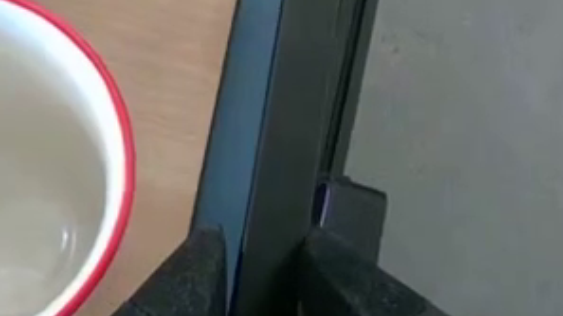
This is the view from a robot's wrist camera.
[request] At what distance from the camera does the point at <186, 150> appear? No need to be exact.
[reply] It's 23 cm away.
[request] Which has the larger depth value, the point at <313, 110> or the point at <529, 307>?
[reply] It's the point at <529, 307>.
[request] Ranking the point at <399, 74> and the point at <251, 258> by distance from the camera, which comes out farther?
[reply] Probably the point at <399, 74>.
[request] Can you tell how far the point at <425, 222> is from the camera? No need to be exact.
[reply] 114 cm from the camera.
[request] What's the camera depth reading for the point at <522, 195>? No need to be exact.
[reply] The point at <522, 195> sits about 119 cm away.
